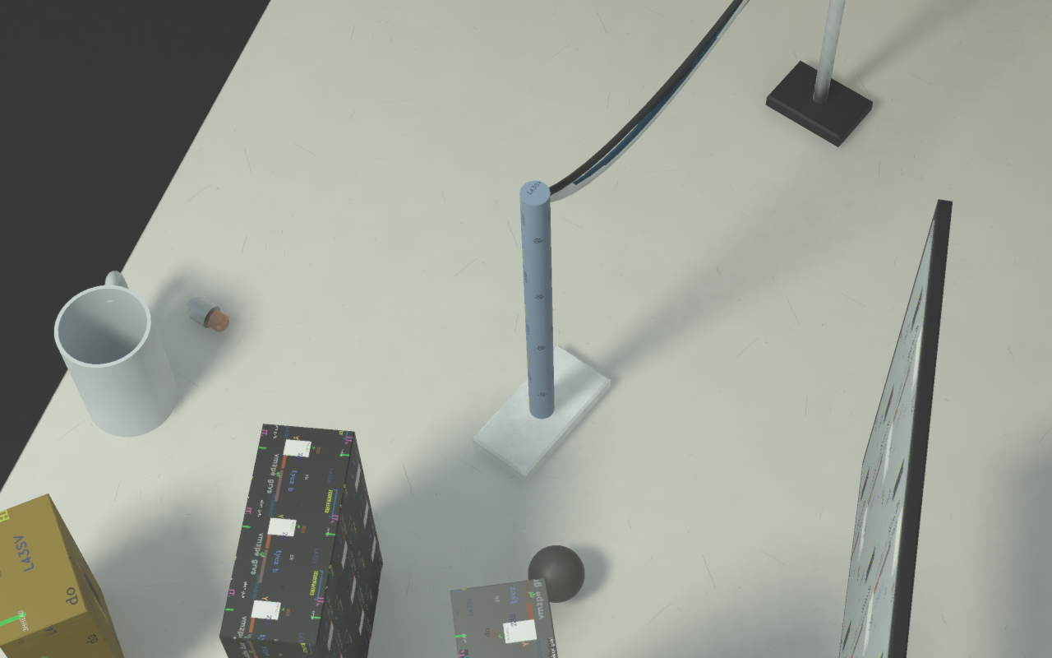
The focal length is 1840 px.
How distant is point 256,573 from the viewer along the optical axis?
117.7 cm

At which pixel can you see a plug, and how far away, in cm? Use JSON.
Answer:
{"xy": [207, 313], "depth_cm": 151.0}

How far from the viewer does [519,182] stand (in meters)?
1.596

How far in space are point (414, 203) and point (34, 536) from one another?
48.3 cm

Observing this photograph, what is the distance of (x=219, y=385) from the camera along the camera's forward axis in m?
1.497

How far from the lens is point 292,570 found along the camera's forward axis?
1.178 meters

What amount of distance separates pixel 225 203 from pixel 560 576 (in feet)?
1.538

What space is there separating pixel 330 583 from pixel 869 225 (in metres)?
0.618

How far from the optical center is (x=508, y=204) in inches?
62.37

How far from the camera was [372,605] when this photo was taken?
137.5cm

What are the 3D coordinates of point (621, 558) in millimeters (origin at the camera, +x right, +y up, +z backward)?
(73, -175, -1409)

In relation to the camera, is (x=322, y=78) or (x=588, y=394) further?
(x=322, y=78)

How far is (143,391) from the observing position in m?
1.428

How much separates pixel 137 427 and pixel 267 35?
16.52 inches

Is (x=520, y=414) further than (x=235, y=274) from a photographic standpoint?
No

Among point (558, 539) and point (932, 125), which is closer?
point (558, 539)

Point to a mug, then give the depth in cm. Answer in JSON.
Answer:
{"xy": [109, 336], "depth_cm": 147.3}

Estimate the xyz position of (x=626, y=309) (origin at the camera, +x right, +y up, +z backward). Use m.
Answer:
(0.083, 0.016, -1.526)

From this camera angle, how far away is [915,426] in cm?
94.4
